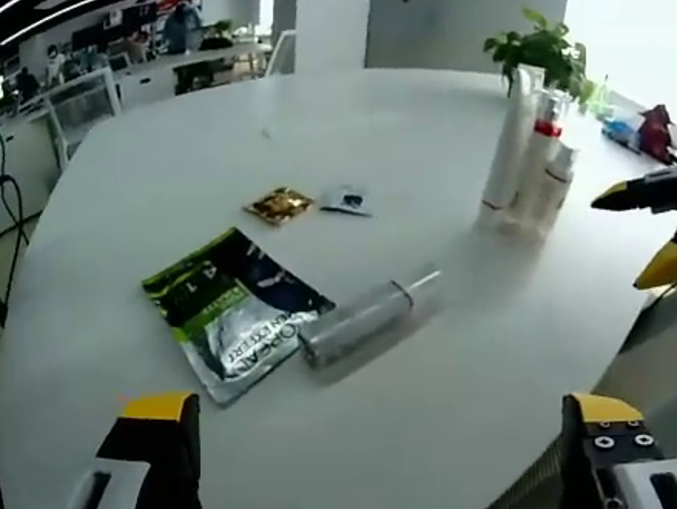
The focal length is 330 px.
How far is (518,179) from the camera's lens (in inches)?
12.20

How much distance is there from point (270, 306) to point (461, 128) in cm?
56.9

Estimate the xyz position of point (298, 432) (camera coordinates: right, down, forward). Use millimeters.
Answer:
(-28, 113, 186)

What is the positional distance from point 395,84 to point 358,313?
961 millimetres

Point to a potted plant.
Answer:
[543, 50]

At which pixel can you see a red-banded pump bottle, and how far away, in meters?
(545,176), 0.292 meters

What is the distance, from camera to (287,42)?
1.66m

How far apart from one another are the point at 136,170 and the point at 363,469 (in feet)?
1.81

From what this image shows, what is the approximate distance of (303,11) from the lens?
223.4cm

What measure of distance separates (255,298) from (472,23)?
122.73 inches

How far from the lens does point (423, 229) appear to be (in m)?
0.34

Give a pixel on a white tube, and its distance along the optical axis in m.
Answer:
[509, 161], 0.284 m

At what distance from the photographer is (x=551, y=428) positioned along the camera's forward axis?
171 mm

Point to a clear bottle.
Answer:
[360,321]

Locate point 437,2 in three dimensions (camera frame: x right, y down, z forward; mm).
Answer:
(864, -2459, 2370)

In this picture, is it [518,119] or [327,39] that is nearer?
[518,119]

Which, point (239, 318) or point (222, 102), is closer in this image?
point (239, 318)

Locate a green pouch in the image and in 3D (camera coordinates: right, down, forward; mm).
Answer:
[232, 310], at (-88, 46, 257)

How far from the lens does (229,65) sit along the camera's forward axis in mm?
2995

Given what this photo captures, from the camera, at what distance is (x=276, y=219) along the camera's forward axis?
1.166 feet

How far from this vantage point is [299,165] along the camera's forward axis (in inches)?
18.04

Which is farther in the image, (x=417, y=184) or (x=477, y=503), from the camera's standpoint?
(x=417, y=184)
